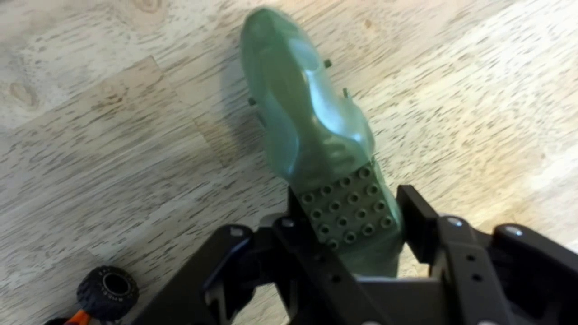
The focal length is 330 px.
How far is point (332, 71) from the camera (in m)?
0.171
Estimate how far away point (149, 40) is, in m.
0.148
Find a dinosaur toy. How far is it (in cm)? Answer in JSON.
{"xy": [303, 103], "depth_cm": 12.1}
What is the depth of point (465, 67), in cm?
18.8
